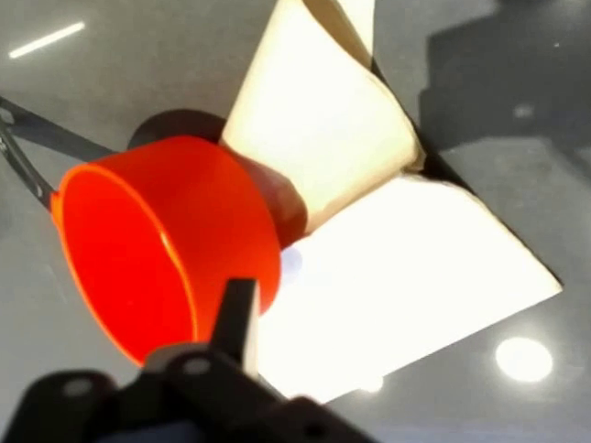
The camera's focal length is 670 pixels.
The orange measuring cup near <207, 226> and the spot at <169, 77>: distance?
About 72 mm.
How far is the spot at <16, 114> away from the spot at <582, 328>?
264 mm
Next, the distance between the spot at <104, 353> and the spot at <464, 332>.
Just about 227 mm.
Estimate the distance between the camera and the orange measuring cup near <207, 226>.
The camera is 234 mm from the orange measuring cup near <207, 226>.
how far away is the spot at <311, 42> from the camera in this shot
Somewhere near 214 mm.
Give the depth of the spot at <104, 353> relative to the camera.
Around 405 mm.
Which lies at a shorter distance from the camera: the spot at <465, 406> or the spot at <582, 328>?
It's the spot at <582, 328>.
Give me the range from the camera to the spot at <169, 77>.
Depth: 270 mm.
